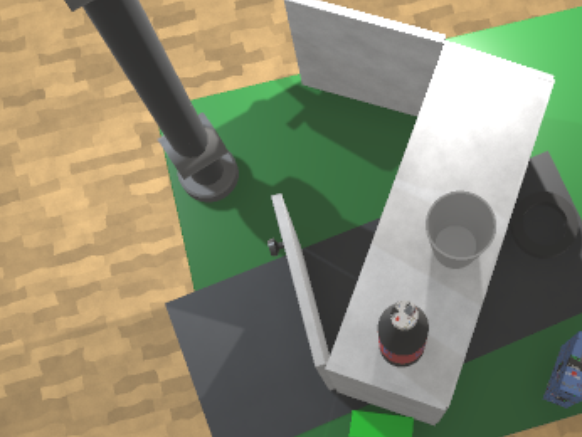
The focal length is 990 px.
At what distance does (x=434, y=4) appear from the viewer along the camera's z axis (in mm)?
2763

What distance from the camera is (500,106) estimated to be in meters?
1.359

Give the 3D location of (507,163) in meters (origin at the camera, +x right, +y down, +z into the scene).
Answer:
(0.297, -0.075, 1.336)

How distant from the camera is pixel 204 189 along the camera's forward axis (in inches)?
65.63

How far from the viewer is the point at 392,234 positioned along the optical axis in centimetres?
132.5

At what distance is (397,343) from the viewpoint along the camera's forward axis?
1.129 metres

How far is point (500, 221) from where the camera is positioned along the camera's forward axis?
1316 mm

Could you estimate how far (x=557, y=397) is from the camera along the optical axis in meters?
1.478

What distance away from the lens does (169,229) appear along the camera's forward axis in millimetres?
2660

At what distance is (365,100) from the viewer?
1.704 metres

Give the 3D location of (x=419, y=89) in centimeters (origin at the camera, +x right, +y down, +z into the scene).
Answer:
(20.7, -20.9, 158.3)
